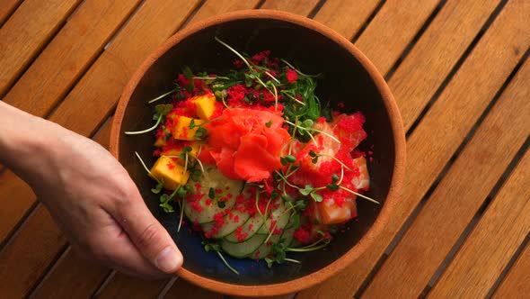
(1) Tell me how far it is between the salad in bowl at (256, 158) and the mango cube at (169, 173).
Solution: The distance of the salad in bowl at (256, 158) from the mango cube at (169, 173) is about 6 cm.
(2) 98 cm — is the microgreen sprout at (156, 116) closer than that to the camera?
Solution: Yes
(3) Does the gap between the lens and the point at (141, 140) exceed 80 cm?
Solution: No
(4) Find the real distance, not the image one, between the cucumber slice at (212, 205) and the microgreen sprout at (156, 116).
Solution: The estimated distance from the microgreen sprout at (156, 116) to the cucumber slice at (212, 205) is 7 cm.
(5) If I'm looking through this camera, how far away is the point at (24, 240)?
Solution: The point at (24, 240) appears at a camera distance of 52 cm.
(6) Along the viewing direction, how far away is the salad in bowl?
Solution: The camera sees the salad in bowl at a depth of 45 cm.
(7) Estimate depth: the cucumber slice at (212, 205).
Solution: The depth of the cucumber slice at (212, 205) is 47 cm.
